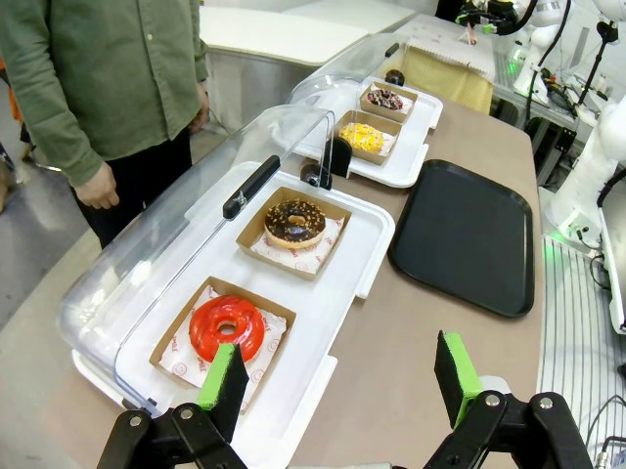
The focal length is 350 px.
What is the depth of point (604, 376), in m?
0.553
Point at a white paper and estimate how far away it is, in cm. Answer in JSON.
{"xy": [181, 361], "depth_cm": 40.0}
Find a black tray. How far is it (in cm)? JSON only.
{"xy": [462, 241], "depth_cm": 58.9}
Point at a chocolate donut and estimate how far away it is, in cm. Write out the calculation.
Location: (294, 222)
Opposite edges: (264, 224), (325, 224)
Apparent size = 325 - 264 = 61 px
Actual size ≈ 9.3 cm
Distance from the camera = focal length · actual size / apparent size = 350 · 9.3 / 61 = 53.4 cm
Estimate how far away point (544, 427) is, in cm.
7.3
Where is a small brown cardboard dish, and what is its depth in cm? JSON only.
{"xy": [252, 232], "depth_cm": 52.3}
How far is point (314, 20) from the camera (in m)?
1.461
